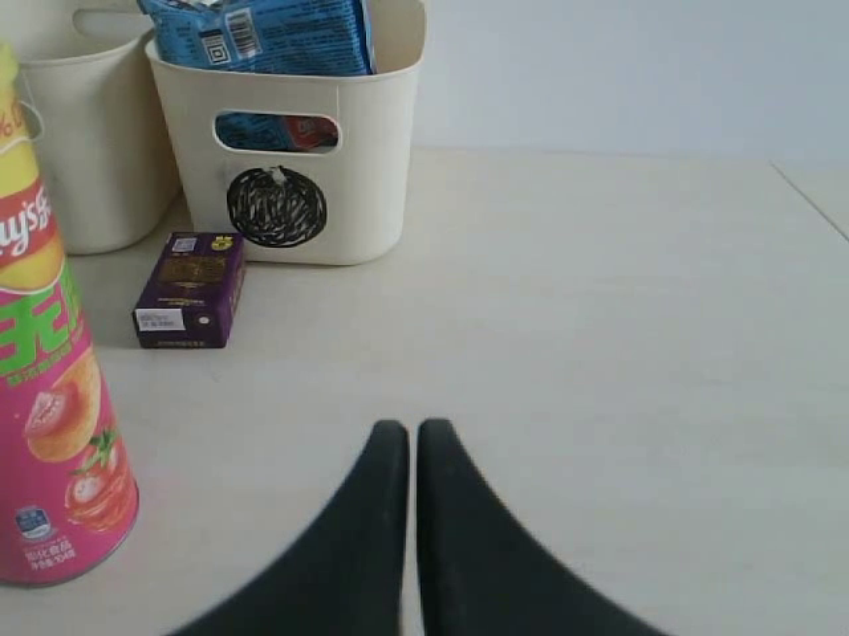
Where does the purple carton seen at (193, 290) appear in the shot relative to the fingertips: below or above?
Above
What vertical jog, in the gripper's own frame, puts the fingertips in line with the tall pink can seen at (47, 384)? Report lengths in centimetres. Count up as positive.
-3.7
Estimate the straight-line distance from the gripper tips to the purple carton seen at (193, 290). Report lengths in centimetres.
31.1
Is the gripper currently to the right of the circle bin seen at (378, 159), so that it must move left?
Yes
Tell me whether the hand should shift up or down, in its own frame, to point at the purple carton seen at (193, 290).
down
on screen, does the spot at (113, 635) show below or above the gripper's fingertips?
Below
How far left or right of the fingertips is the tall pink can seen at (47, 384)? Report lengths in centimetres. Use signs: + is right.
-12.6
